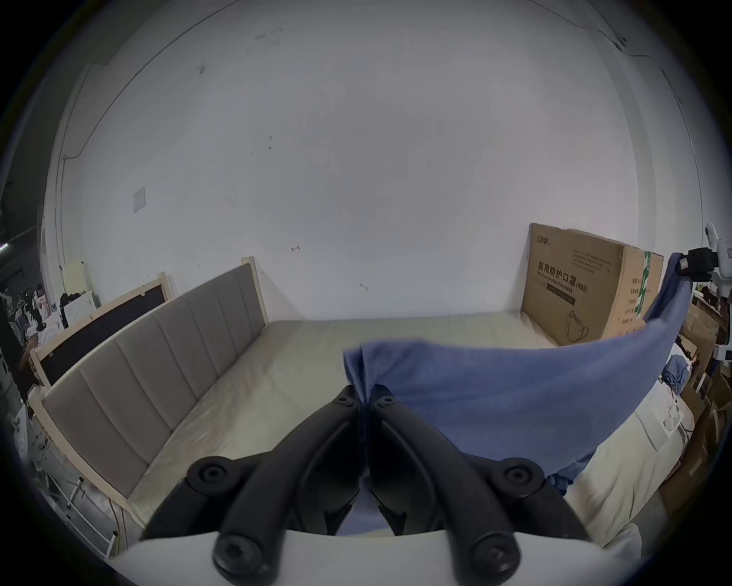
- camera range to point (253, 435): 47.0 centimeters
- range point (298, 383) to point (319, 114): 118.3 centimeters
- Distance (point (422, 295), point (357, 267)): 35.9 centimeters
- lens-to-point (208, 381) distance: 64.2 centimeters
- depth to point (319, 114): 79.5 centimeters
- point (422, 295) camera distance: 108.9 centimeters
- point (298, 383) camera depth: 69.0 centimeters
